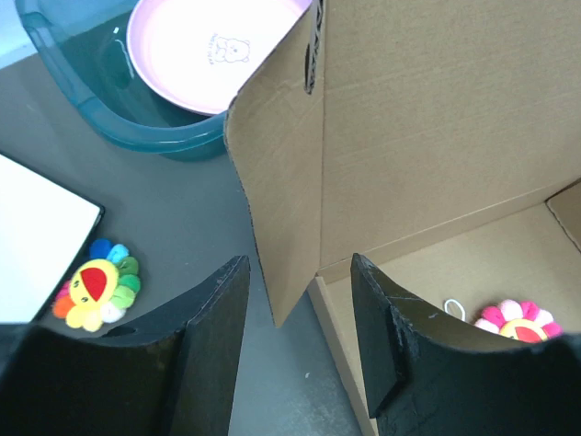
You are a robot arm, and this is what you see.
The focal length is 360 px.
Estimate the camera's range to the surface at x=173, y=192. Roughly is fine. 13 inches
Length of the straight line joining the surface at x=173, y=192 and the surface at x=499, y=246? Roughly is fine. 12 inches
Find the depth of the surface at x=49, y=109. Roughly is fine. 14 inches
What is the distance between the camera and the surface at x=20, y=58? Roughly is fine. 15 inches
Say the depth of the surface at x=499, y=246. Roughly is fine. 13 inches
